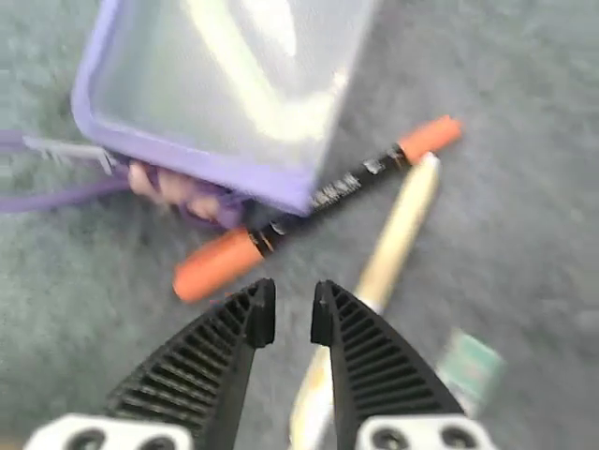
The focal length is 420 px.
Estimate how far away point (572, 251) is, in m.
0.178
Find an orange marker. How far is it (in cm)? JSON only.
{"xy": [226, 258], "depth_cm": 18.2}
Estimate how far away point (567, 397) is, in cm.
17.1
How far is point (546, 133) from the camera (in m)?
0.185
